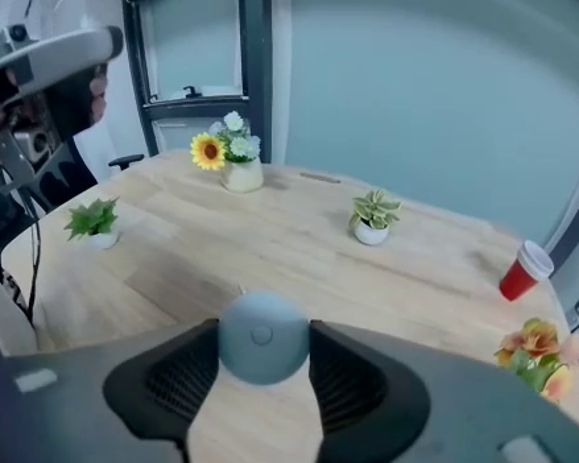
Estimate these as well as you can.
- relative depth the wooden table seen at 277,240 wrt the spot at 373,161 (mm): -468
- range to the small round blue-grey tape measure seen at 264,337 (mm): 103
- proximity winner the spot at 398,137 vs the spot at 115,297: spot at 115,297
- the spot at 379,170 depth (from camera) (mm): 843
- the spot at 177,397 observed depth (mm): 62
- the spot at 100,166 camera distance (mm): 1032
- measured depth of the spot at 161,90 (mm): 944
